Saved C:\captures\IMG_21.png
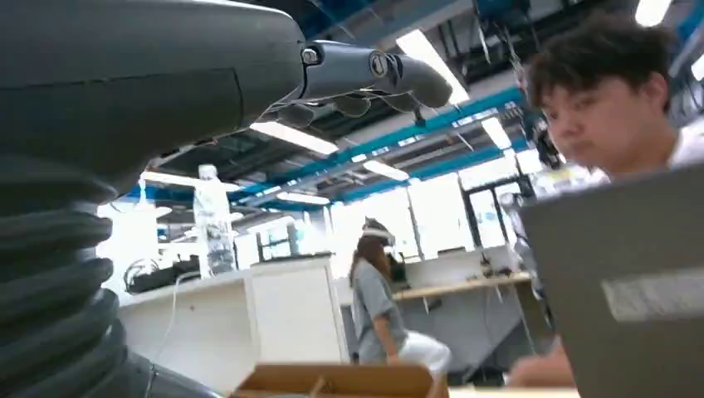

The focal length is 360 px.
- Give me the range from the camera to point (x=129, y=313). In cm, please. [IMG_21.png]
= 93.6
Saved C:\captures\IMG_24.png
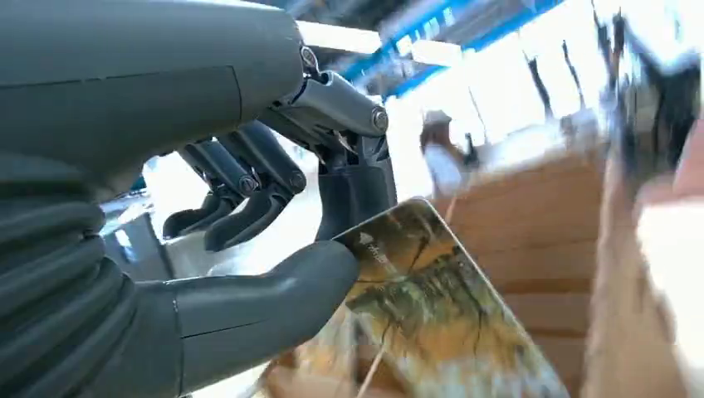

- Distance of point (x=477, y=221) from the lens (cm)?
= 24.1
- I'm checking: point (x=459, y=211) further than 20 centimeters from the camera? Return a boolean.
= True
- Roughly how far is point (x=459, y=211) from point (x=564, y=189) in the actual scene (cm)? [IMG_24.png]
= 7.6
